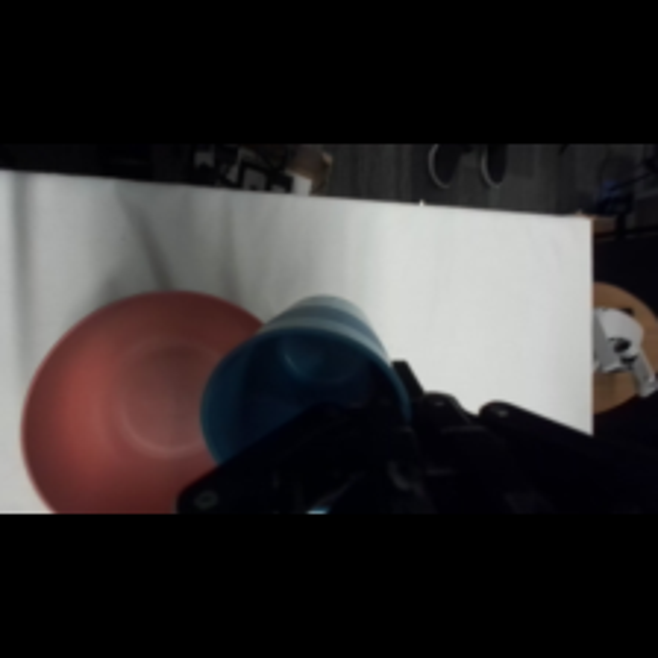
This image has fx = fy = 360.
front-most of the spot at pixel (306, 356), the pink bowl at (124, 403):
the spot at pixel (306, 356)
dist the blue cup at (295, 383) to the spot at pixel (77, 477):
169 mm
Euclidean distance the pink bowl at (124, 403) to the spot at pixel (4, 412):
75 mm
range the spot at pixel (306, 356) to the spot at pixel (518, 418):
112 mm
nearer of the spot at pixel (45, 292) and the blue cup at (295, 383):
the blue cup at (295, 383)
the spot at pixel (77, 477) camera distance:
235 mm
